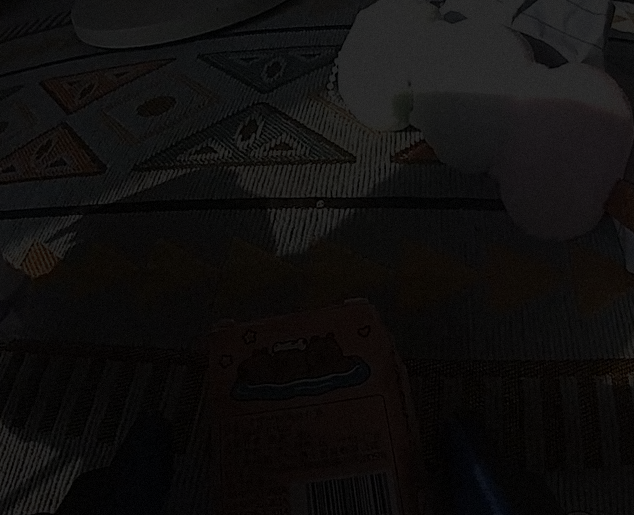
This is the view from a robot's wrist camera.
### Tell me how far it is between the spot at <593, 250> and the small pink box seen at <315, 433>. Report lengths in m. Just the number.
0.105

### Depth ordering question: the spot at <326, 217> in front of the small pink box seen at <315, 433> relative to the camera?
no

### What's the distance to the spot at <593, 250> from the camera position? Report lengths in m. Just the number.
0.151

